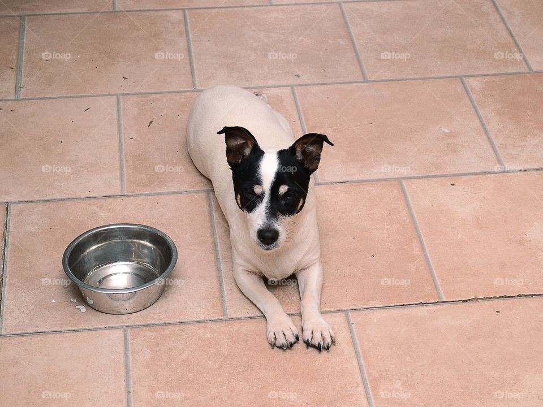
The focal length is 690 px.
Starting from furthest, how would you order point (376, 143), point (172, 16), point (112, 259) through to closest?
point (172, 16)
point (376, 143)
point (112, 259)

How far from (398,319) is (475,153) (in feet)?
4.15

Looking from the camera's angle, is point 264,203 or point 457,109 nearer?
point 264,203

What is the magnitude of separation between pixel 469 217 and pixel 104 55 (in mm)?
2408

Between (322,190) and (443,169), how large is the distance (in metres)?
0.69

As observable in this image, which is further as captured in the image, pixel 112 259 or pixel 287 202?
pixel 112 259

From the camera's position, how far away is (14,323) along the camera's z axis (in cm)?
288

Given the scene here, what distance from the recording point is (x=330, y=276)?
10.3ft

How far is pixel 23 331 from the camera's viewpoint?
2.86 m

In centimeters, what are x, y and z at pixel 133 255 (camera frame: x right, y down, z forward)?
(-63, 24, 316)

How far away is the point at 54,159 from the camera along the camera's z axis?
3.63 m

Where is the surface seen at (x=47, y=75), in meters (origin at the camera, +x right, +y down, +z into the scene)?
(-1.34, -0.77, 4.12)

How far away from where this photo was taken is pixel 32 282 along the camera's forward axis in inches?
120

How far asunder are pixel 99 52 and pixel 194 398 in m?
2.48

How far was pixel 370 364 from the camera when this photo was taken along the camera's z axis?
2803 millimetres

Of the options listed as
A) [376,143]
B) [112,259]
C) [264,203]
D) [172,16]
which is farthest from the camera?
[172,16]

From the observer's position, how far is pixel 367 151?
377 cm

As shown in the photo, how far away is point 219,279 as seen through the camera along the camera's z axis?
313 cm

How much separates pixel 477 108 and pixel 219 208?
171 cm

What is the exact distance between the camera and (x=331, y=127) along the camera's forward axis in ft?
12.8

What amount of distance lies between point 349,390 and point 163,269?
38.2 inches

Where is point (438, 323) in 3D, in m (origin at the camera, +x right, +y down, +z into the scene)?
(0.72, 0.51, 2.96)

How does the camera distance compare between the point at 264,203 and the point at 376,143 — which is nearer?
the point at 264,203
